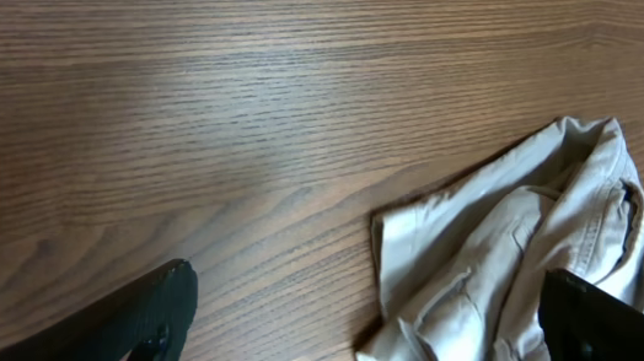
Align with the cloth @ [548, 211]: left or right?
right
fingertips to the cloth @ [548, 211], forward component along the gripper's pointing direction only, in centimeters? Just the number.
21.0
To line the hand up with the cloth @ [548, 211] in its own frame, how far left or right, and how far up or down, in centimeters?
right 15.3, down 13.3
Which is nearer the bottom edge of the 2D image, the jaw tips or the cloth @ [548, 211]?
the jaw tips
